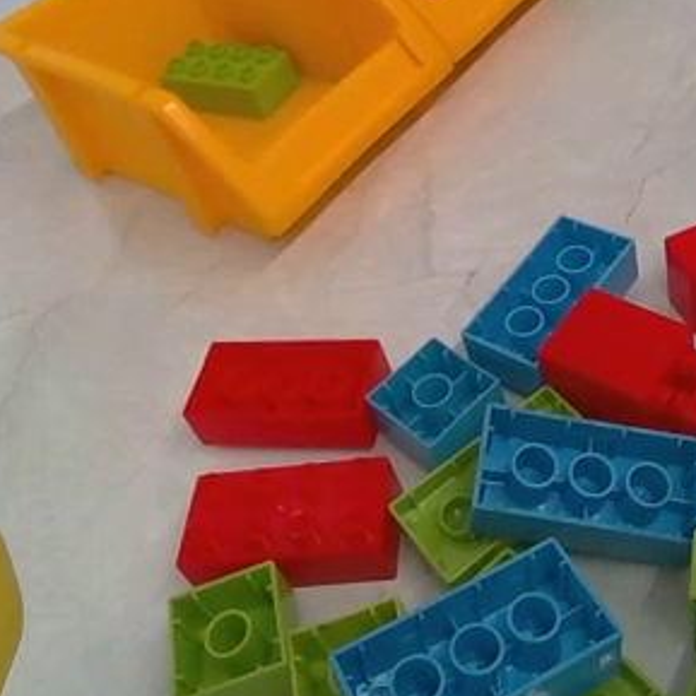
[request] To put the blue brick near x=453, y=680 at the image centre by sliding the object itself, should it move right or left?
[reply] left
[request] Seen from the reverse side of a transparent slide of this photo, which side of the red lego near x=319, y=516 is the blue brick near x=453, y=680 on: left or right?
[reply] left
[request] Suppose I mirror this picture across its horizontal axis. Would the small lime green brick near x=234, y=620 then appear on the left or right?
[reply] left
